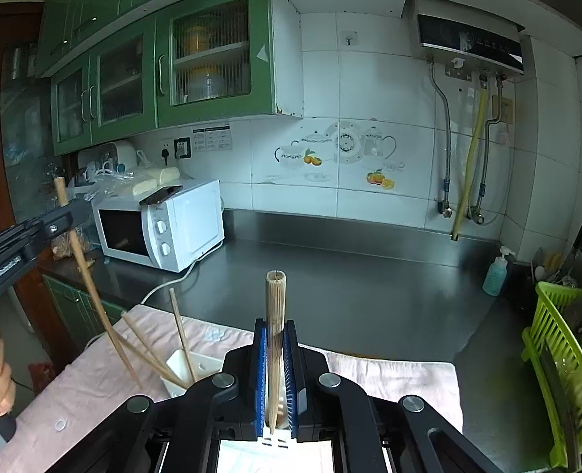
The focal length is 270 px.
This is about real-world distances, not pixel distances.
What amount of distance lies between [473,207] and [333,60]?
2.286 feet

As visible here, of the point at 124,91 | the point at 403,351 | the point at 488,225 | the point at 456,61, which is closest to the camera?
the point at 403,351

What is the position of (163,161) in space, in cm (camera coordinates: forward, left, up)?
(110.2, 56.3, 34.8)

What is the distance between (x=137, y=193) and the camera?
2.705 ft

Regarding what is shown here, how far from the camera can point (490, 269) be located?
2.388 ft

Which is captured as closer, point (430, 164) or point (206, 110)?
point (206, 110)

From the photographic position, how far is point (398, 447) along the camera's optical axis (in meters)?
0.055

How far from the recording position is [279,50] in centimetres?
59.6

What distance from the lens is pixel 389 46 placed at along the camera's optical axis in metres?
0.715

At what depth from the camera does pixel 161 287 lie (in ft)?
2.468

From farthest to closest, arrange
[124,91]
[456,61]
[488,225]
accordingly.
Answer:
[488,225], [124,91], [456,61]

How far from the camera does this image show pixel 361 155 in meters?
0.898

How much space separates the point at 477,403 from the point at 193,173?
4.003 ft

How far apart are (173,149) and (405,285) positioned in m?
1.054

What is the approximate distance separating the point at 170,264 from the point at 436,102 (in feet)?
3.394

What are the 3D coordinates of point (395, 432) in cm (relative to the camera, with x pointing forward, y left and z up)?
(6.0, -3.2, -5.5)

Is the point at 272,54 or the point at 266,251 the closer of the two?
the point at 272,54

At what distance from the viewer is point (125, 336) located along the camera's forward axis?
1.733ft

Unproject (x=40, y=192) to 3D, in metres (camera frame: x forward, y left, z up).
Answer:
(0.933, 1.253, 0.265)

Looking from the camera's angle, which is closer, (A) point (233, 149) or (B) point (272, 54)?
(B) point (272, 54)

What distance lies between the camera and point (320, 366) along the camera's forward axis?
0.297 feet

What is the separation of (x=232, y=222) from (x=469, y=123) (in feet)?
3.251

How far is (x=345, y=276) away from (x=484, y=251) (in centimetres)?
57.0
